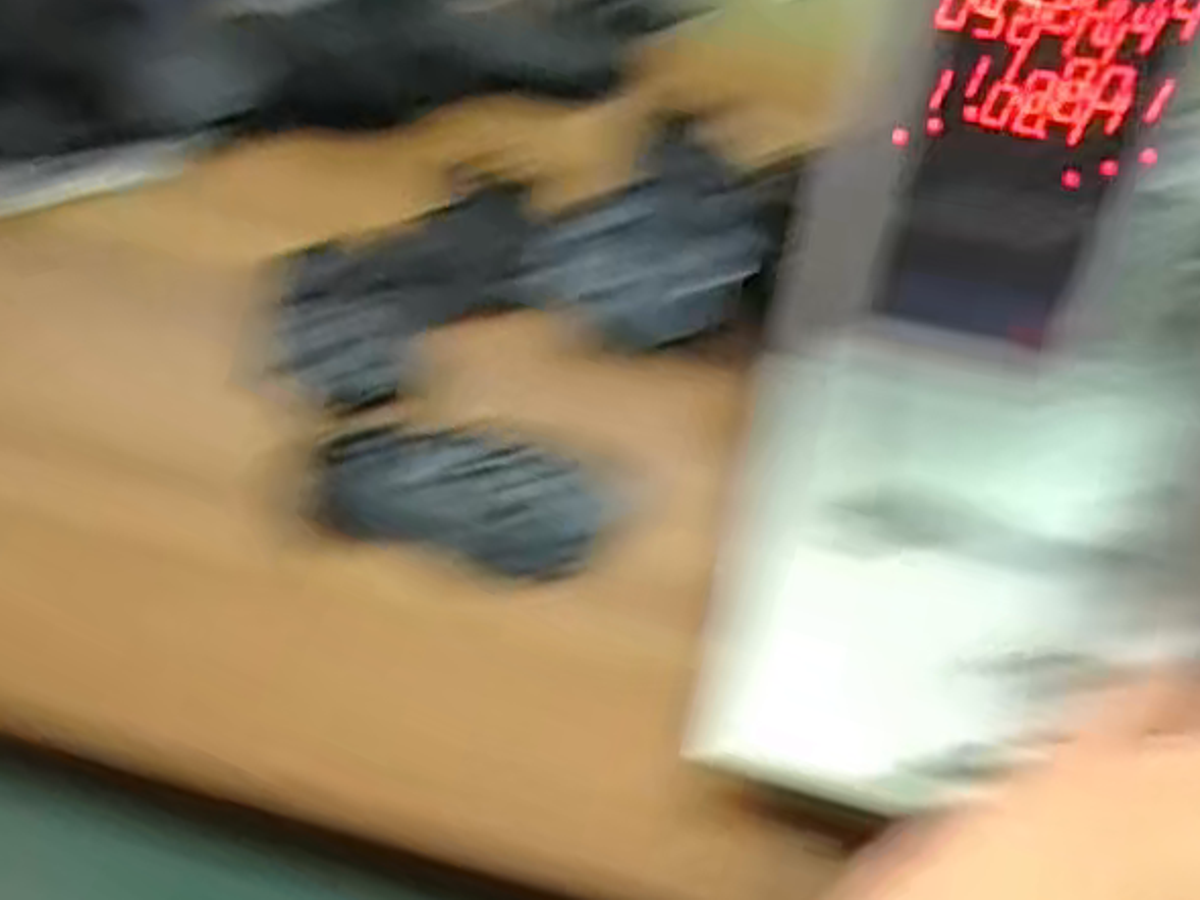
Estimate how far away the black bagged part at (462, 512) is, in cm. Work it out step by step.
Edge pixels: (315, 457), (606, 529)
Actual size: about 10.7 cm
Apparent size = sqrt((606 - 315)^2 + (529 - 457)^2) = 300 px
Focal length: about 1260 px
Distance from the camera = focal length * actual size / apparent size = 1260 * 10.7 / 300 = 44.9 cm
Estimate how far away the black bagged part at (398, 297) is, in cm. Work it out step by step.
Edge pixels: (273, 320), (537, 228)
Actual size: about 12.1 cm
Apparent size = sqrt((537 - 273)^2 + (320 - 228)^2) = 280 px
Distance from the camera = focal length * actual size / apparent size = 1260 * 12.1 / 280 = 54.5 cm
